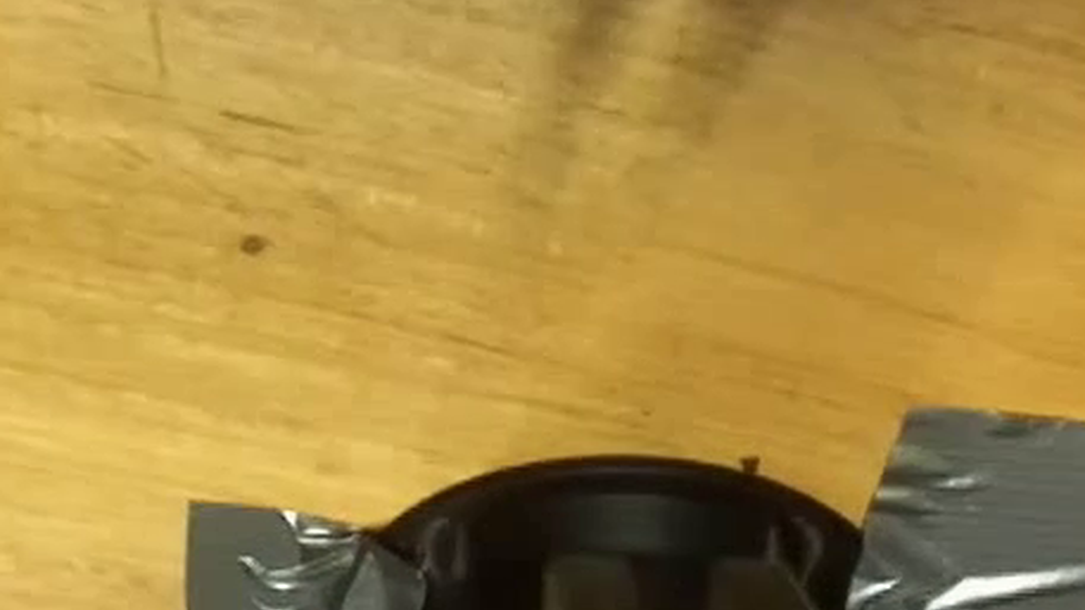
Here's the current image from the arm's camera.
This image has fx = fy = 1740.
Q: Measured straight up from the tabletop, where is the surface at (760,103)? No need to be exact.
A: 0.00 m
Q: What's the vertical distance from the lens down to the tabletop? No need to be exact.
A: 0.19 m
